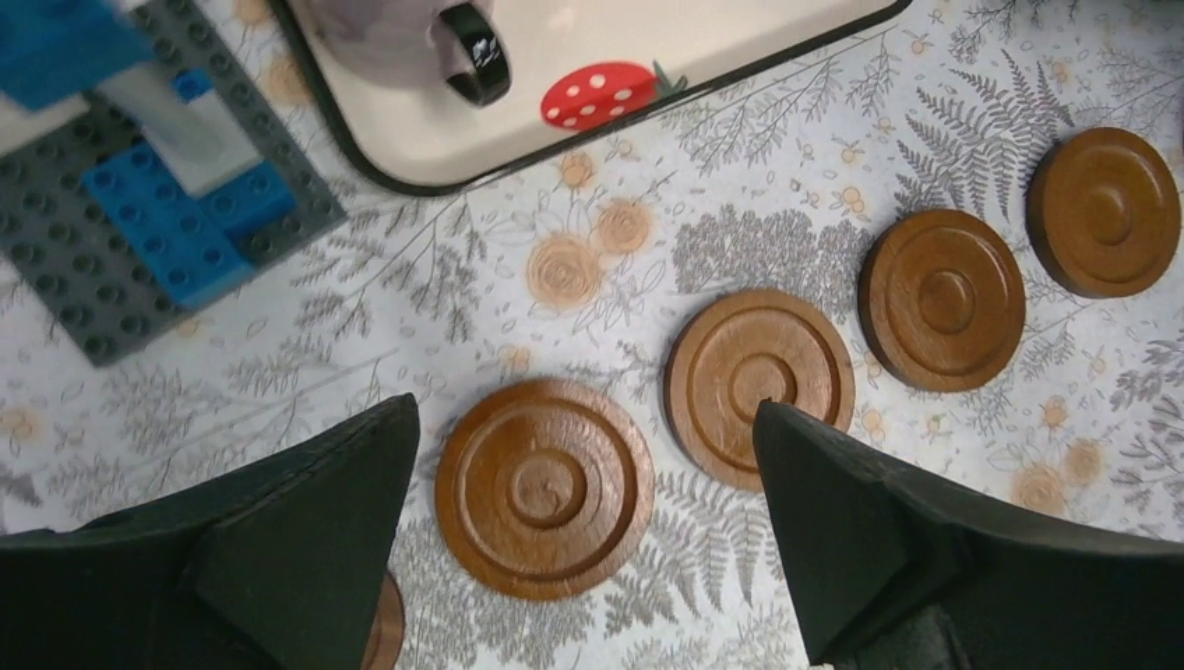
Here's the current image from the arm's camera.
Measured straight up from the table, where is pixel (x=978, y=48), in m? Its height is 0.000 m.
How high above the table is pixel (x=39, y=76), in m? Its height is 0.154 m.
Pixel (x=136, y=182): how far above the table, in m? It's 0.030 m up.
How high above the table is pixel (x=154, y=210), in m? Its height is 0.030 m.
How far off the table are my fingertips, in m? The drop is 0.162 m.
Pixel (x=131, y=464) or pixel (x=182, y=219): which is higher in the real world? It's pixel (x=182, y=219).
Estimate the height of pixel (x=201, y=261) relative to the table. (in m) Its height is 0.032 m.
